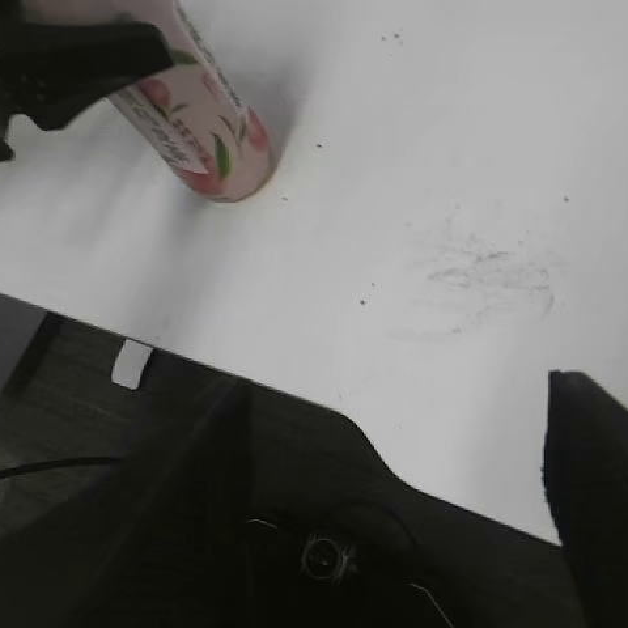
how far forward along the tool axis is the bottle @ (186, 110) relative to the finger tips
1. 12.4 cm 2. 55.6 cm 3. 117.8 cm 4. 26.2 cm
4. 26.2 cm
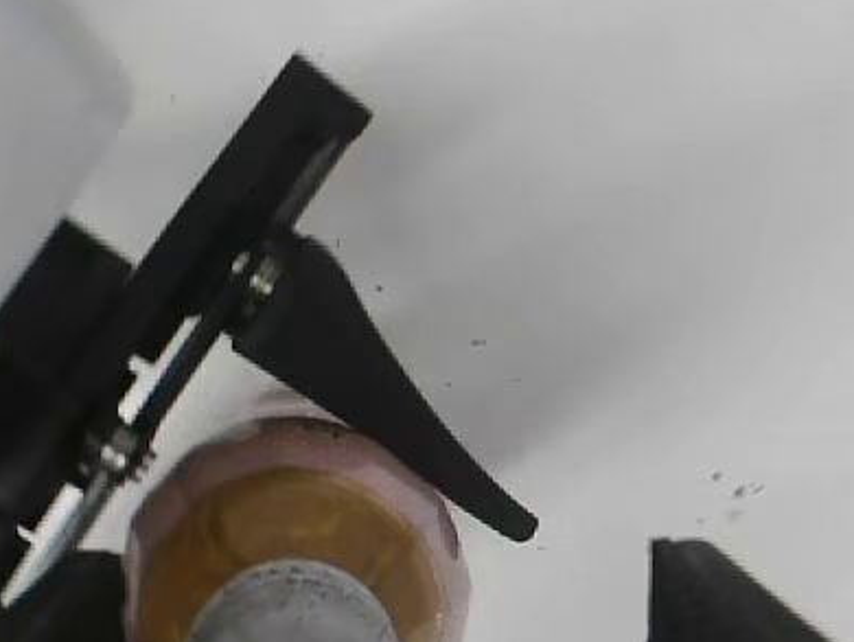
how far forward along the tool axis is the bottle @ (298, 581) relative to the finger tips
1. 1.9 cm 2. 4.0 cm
1. 1.9 cm
